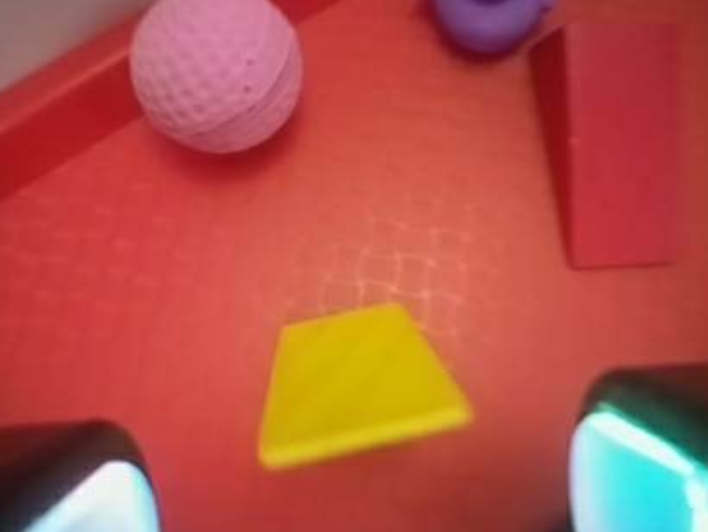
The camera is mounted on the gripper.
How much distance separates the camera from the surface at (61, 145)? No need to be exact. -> 15 centimetres
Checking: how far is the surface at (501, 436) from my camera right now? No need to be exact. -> 13 centimetres
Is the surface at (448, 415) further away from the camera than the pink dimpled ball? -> No
